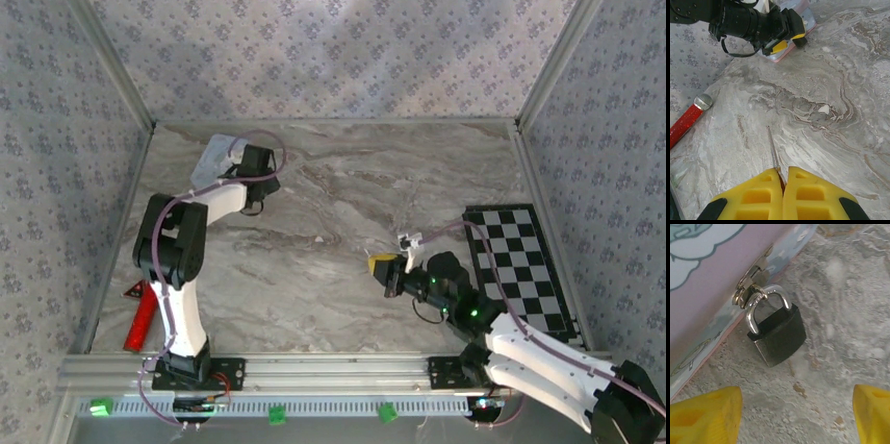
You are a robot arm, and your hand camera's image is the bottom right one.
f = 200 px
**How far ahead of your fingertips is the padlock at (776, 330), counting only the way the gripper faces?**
2.7 centimeters

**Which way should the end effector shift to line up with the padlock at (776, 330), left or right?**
left

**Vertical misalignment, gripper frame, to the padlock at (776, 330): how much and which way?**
2.0 centimeters up

